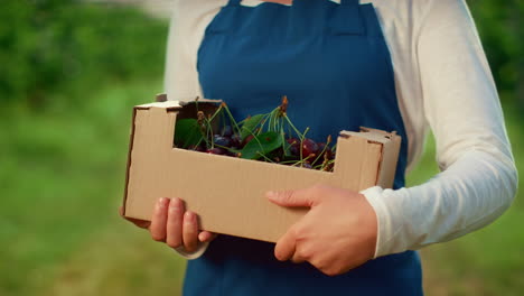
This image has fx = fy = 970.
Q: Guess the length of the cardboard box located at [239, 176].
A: 0.34 m
